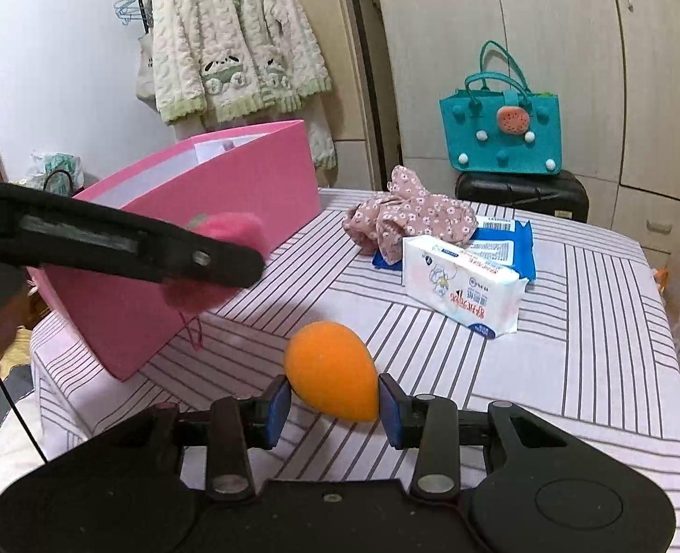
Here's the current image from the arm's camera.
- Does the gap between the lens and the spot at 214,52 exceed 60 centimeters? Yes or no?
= yes
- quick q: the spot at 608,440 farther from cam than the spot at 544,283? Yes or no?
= no
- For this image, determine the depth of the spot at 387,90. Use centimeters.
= 113.4
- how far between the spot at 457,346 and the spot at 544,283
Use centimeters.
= 10.1
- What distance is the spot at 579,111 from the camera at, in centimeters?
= 71.9
